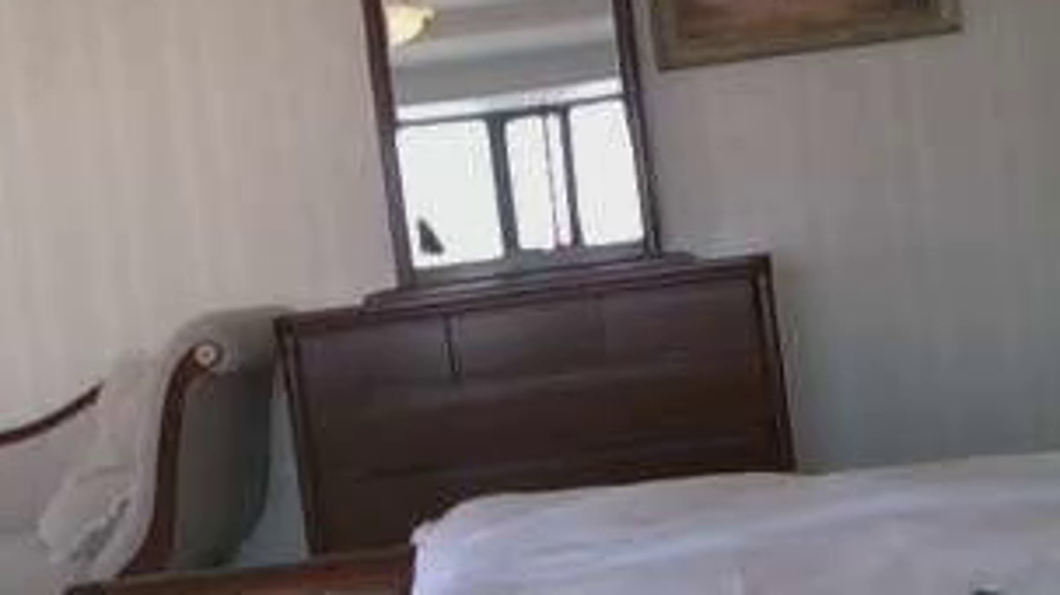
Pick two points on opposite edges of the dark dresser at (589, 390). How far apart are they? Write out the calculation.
Real span ≈ 113.0 cm
Opposite edges: (296, 434), (777, 362)
Span in the image = √((777 − 296)² + (434 − 362)²) = 486 px
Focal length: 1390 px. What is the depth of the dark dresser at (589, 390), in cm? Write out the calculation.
Distance = focal length × real span ÷ span in the image = 1390 × 113.0 ÷ 486 = 323.2 cm
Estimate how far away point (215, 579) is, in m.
1.74
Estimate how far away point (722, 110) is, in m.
3.66
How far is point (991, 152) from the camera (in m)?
3.65
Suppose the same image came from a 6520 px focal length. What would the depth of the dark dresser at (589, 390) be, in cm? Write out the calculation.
Distance = focal length × real span ÷ span in the image = 6520 × 113.0 ÷ 486 = 1516.0 cm
